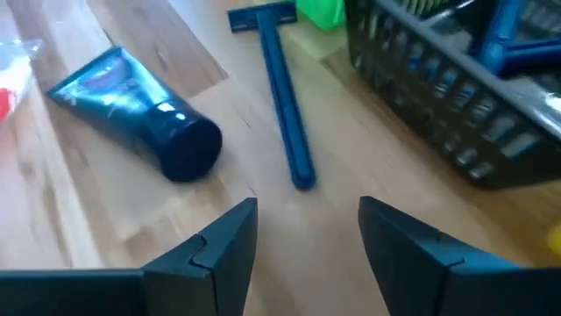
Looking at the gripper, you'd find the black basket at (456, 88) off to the right in this shot.
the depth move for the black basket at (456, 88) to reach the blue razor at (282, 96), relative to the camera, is farther
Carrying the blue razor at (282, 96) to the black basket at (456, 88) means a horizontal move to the right in the frame.
